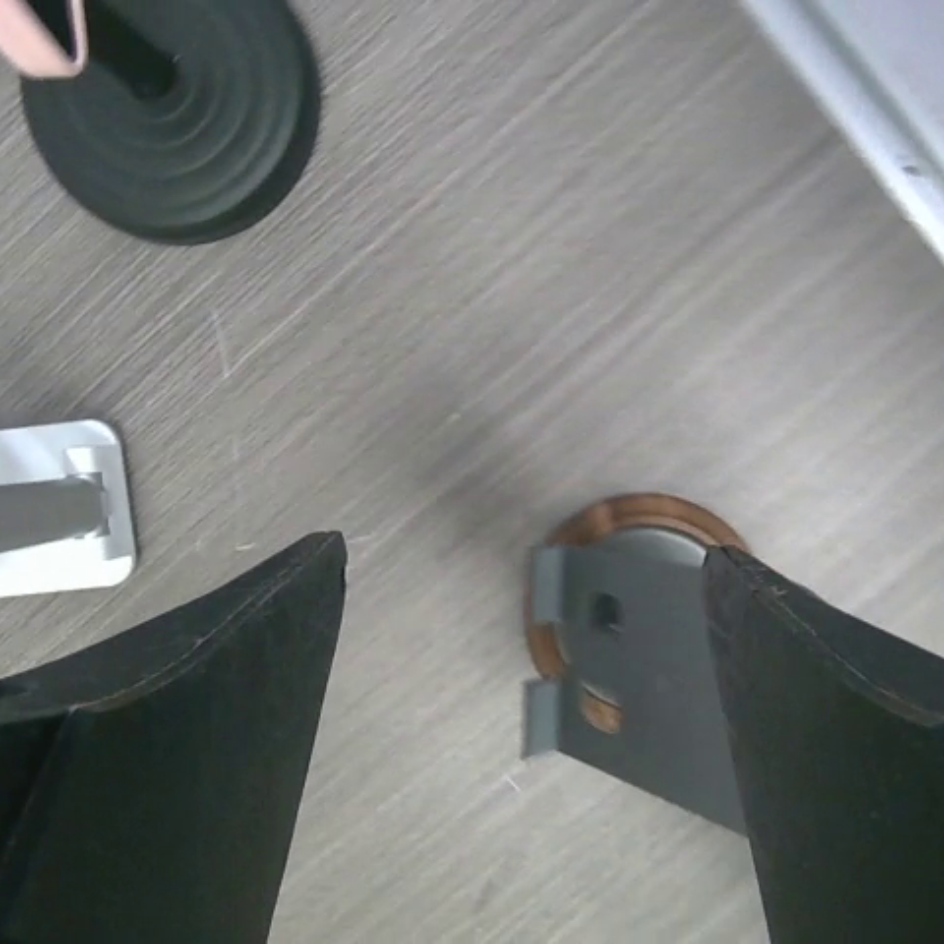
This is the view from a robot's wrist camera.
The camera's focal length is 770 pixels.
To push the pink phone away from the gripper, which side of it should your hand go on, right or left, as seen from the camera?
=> Right.
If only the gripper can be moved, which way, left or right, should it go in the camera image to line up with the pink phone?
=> Left.
